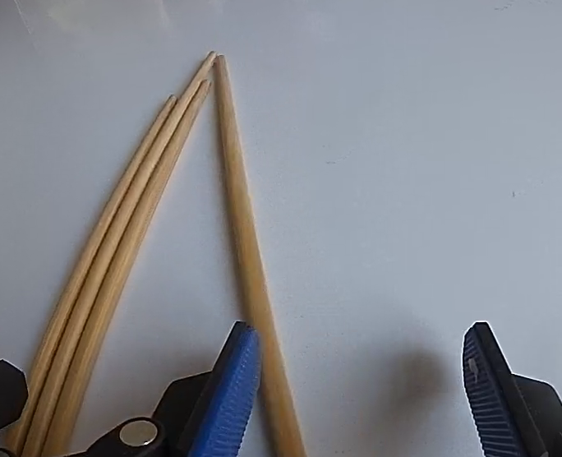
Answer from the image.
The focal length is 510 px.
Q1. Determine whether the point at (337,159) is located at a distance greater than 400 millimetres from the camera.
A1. No.

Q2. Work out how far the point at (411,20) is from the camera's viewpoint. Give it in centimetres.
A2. 23.4 centimetres.

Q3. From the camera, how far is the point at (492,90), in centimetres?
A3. 19.1 centimetres.

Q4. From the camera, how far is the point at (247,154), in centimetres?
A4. 19.2 centimetres.

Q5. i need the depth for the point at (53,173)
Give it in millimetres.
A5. 212 millimetres.

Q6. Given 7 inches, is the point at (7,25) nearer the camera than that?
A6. No.

